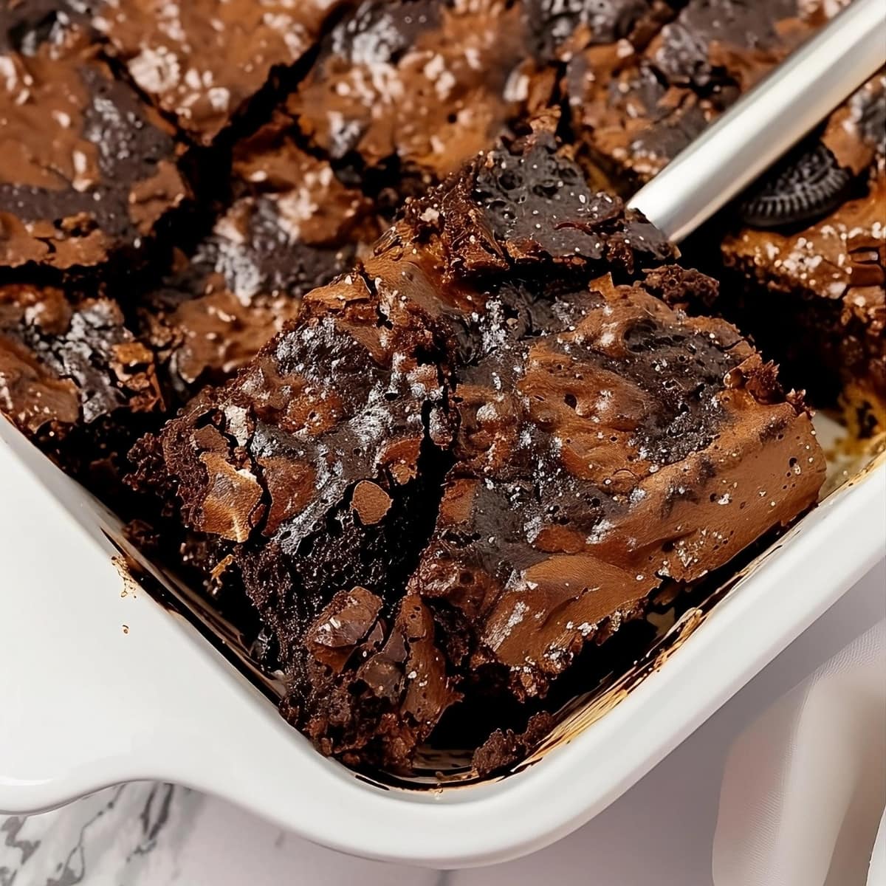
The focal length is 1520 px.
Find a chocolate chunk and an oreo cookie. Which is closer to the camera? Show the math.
Chocolate chunk: at (510, 745), depth ~ 30.5 cm
Oreo cookie: at (797, 189), depth ~ 37.1 cm
Comparison: 30.5 < 37.1
Closer: chocolate chunk
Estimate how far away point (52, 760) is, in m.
0.288
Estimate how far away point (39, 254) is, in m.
0.359
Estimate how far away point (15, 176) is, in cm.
36.0
